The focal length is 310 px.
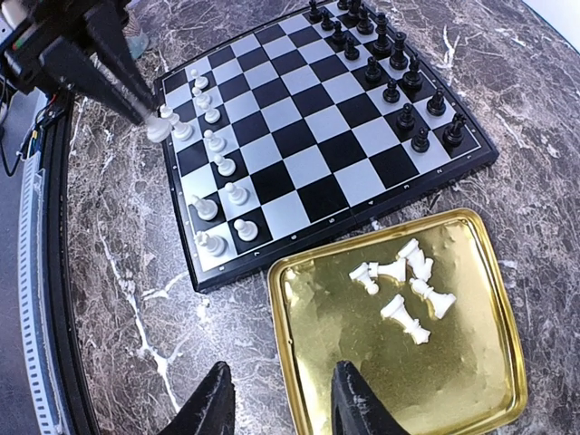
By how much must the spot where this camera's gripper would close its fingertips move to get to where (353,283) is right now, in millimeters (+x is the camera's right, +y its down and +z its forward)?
(55, -2, 136)

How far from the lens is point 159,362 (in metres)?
0.25

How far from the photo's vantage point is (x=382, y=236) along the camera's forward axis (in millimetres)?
231

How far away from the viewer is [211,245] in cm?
24.2

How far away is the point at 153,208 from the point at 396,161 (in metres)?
0.24

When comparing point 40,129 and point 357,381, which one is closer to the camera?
point 357,381

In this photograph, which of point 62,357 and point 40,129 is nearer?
point 62,357

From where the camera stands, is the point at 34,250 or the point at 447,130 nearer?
the point at 447,130

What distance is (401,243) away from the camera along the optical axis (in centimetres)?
22.8

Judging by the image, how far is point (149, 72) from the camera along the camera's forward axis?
1.275 feet

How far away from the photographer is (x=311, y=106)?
27.3 centimetres

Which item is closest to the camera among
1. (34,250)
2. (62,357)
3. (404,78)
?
(404,78)

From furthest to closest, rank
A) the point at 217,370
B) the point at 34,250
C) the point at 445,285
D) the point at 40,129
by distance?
the point at 40,129
the point at 34,250
the point at 445,285
the point at 217,370

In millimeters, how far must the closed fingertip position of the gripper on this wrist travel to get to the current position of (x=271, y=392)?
151

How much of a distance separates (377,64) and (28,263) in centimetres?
49.9

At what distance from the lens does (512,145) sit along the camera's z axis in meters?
0.23

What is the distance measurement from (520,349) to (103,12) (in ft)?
1.17

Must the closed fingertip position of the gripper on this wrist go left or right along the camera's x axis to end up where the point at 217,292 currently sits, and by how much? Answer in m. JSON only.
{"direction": "left", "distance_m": 0.056}

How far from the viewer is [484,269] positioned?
0.671ft

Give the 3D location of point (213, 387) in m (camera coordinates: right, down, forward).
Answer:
(-0.019, 0.046, 0.075)

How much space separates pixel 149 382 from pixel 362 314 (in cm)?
20.3

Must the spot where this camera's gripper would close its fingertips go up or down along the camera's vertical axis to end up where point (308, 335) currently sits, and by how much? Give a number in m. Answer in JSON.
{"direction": "down", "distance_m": 0.038}

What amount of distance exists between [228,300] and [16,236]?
0.39 meters

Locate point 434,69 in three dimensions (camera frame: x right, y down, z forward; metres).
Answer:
(0.161, -0.157, 0.274)

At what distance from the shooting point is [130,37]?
38.0 centimetres

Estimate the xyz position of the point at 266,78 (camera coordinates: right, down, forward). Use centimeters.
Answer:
(-1.5, -14.4, 29.9)

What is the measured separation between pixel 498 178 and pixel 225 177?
0.24 meters
